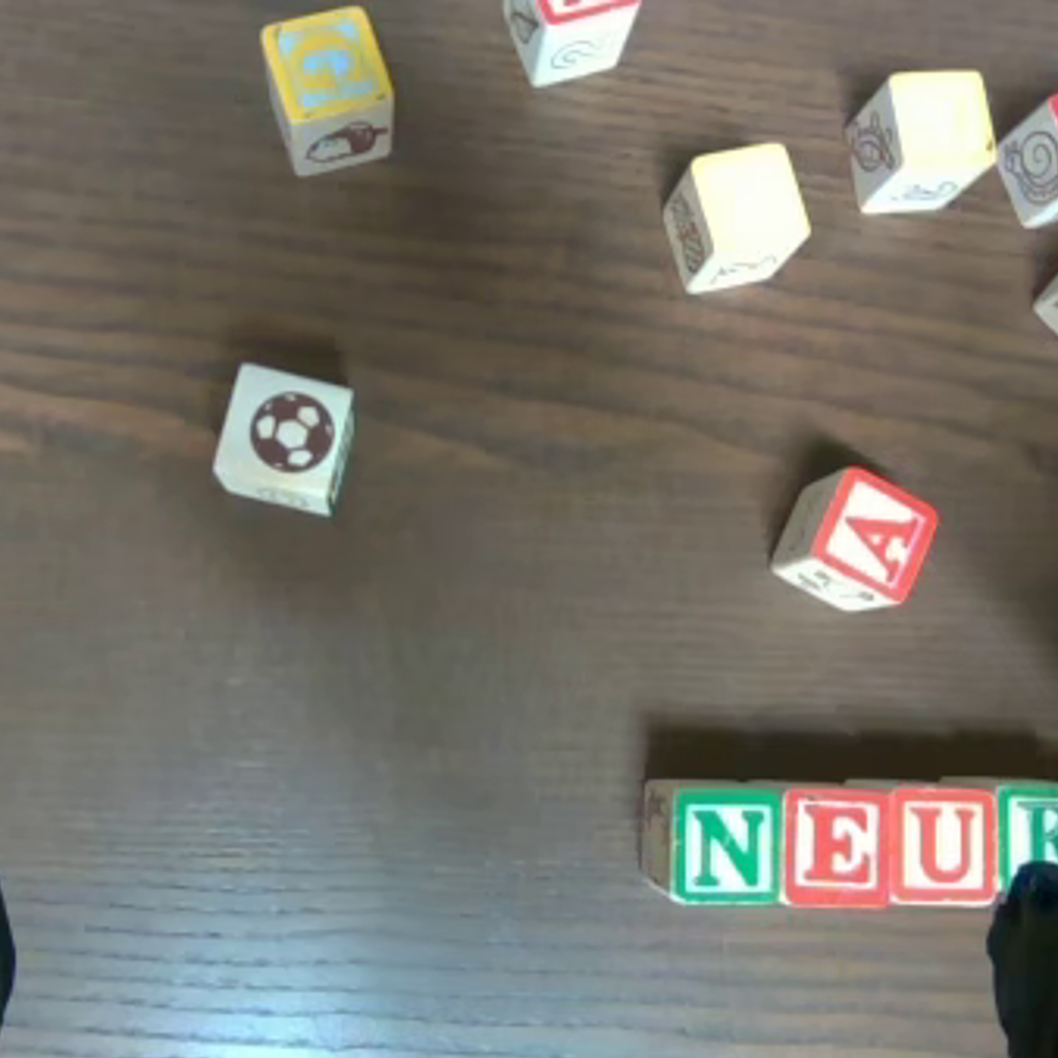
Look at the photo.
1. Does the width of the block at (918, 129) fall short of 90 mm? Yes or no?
Yes.
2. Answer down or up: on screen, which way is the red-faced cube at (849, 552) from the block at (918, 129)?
Down.
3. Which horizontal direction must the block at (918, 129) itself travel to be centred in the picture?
Left.
